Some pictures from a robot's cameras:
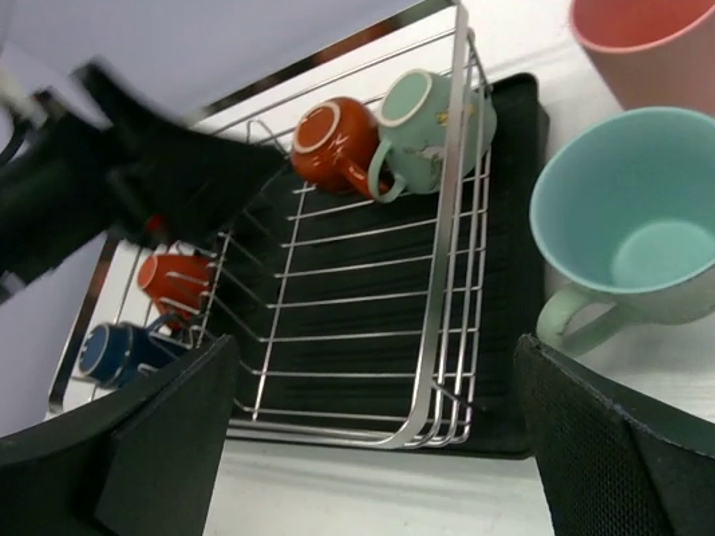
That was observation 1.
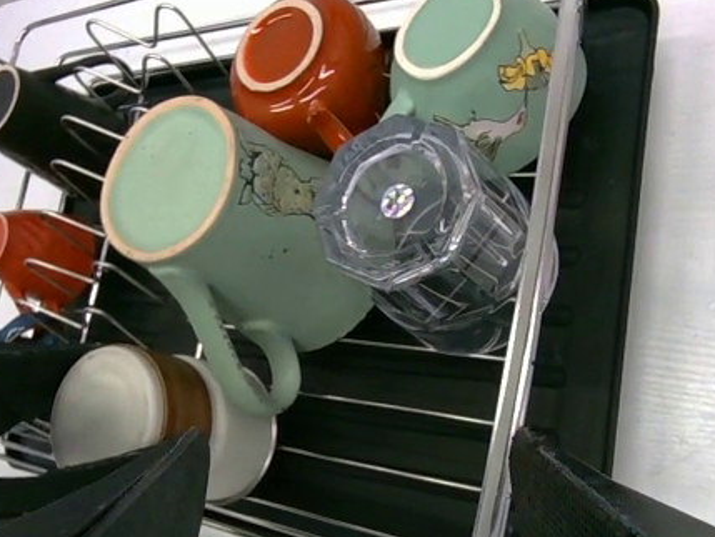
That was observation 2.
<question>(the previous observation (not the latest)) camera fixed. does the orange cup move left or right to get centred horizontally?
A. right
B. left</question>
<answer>B.</answer>
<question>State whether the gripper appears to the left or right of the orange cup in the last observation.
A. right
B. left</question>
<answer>A.</answer>
